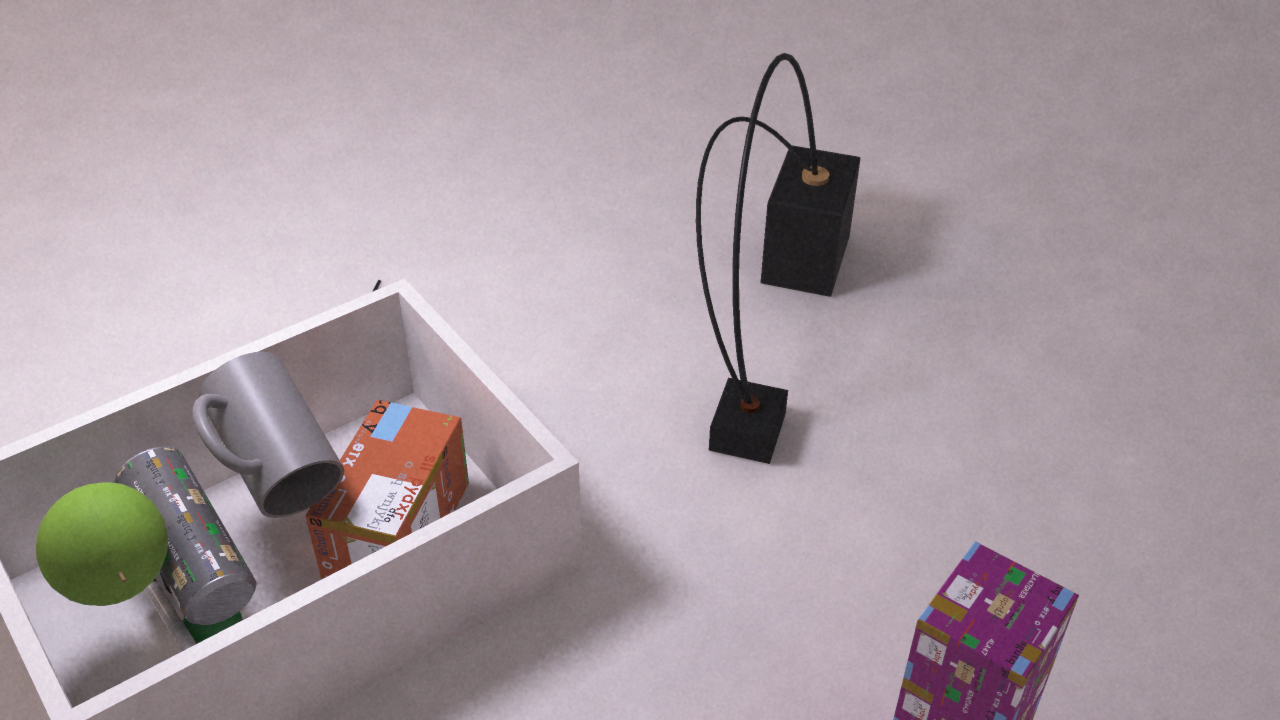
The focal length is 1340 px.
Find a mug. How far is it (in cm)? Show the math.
Position in the image: (266, 434)
Opposite edges: (221, 365), (305, 509)
Apparent size = √((305 - 221)² + (509 - 365)²) = 167 px
Real size ≈ 12.2 cm
Distance from the camera = focal length · real size / apparent size = 1340 · 12.2 / 167 = 97.9 cm
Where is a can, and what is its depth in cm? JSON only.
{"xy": [192, 538], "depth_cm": 94.2}
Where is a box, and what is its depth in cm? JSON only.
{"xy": [389, 484], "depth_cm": 100.7}
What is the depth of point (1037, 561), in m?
1.061
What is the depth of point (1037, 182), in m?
1.441
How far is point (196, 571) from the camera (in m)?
0.928
